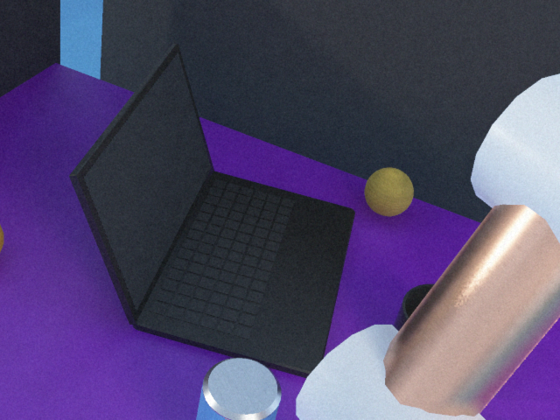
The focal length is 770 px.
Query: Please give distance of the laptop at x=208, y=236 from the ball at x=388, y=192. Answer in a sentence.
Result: It comes to 25.0 centimeters.
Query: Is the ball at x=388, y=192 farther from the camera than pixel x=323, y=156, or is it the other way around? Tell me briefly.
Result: Probably pixel x=323, y=156.
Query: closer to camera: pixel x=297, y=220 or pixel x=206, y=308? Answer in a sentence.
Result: Pixel x=206, y=308 is nearer.
